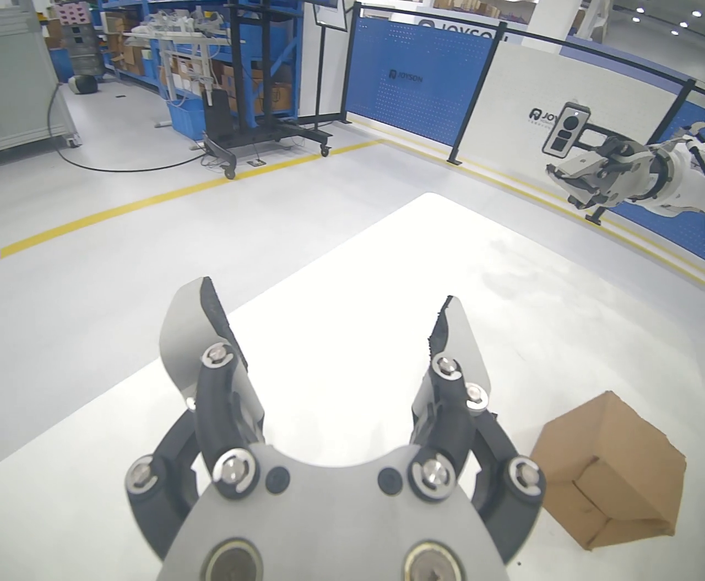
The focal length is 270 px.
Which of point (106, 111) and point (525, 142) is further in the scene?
point (106, 111)

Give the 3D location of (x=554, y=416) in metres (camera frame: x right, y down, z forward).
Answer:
(0.242, 0.134, 0.278)

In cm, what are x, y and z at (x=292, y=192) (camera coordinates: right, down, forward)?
(-30.9, -72.2, 183.3)

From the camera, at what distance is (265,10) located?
5.206 feet

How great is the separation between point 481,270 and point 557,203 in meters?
2.83

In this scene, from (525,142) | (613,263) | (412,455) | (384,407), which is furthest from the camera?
(525,142)

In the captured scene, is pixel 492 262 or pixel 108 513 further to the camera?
pixel 492 262

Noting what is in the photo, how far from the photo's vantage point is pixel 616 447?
0.583 ft

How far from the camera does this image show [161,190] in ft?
5.39

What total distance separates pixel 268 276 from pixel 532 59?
282.5cm

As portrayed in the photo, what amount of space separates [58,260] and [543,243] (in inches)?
114.55

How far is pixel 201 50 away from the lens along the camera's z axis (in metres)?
1.80

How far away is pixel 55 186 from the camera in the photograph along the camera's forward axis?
5.097 ft

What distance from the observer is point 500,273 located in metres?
0.45

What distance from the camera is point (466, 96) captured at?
8.005 ft

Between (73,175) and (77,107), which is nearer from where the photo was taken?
(73,175)

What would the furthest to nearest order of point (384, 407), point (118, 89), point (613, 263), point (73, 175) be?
point (118, 89), point (613, 263), point (73, 175), point (384, 407)

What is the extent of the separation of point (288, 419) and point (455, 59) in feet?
10.96

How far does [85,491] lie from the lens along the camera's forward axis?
0.548 ft

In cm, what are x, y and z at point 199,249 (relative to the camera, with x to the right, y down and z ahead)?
(-68.1, -22.9, 129.4)

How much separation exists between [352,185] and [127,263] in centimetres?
156.5

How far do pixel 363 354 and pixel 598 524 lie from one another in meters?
0.24

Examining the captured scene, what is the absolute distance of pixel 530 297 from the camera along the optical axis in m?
0.42
